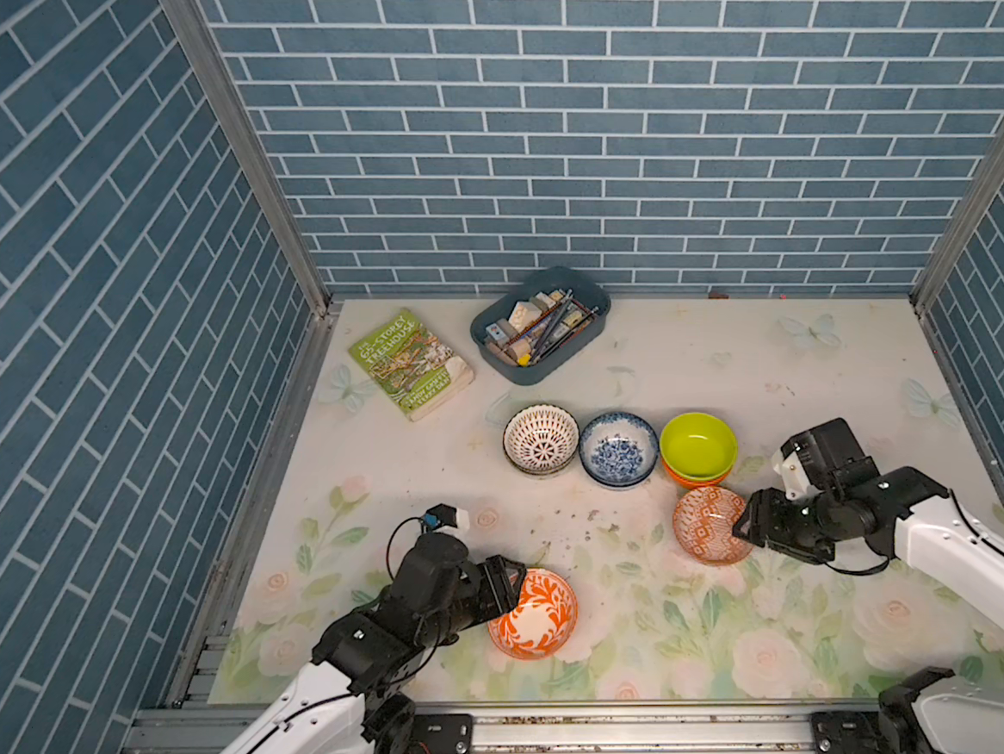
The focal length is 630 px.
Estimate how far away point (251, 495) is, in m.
1.013
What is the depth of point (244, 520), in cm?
99.0
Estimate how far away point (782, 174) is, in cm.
106.8
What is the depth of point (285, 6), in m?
0.856
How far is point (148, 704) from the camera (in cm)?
79.7
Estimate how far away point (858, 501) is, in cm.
61.9
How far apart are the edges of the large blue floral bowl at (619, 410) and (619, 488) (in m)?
0.116
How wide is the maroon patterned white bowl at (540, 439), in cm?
11.9
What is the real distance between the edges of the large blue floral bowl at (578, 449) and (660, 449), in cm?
12.4
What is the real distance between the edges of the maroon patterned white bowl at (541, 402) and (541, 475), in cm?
11.1
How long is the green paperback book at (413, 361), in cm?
21.3
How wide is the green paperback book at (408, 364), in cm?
12.2
